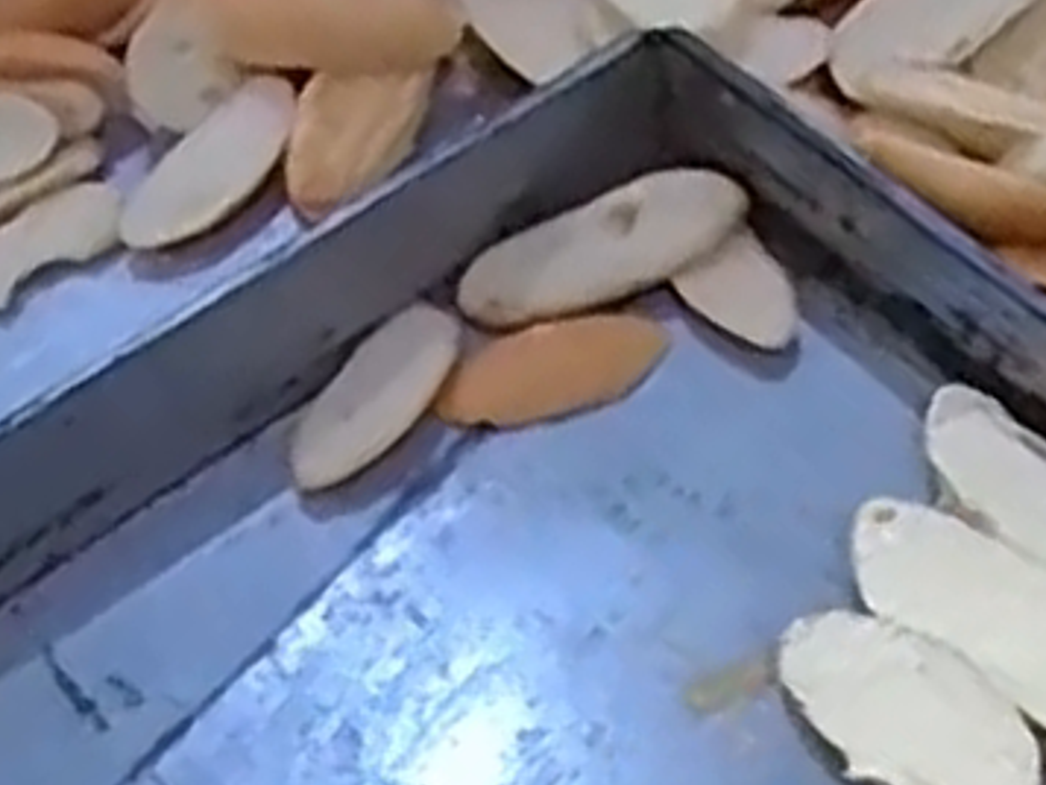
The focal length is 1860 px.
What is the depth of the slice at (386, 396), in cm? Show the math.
Endpoints: (450, 313), (301, 490)
Real span ≈ 7.6 cm
Span in pixels = √((450 − 301)² + (490 − 313)²) = 231 px
Distance = focal length × real span ÷ span in pixels = 1860 × 7.6 ÷ 231 = 61.2 cm
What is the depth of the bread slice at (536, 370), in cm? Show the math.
Endpoints: (433, 404), (667, 337)
Real span ≈ 8.1 cm
Span in pixels = √((667 − 433)² + (404 − 337)²) = 243 px
Distance = focal length × real span ÷ span in pixels = 1860 × 8.1 ÷ 243 = 62.0 cm
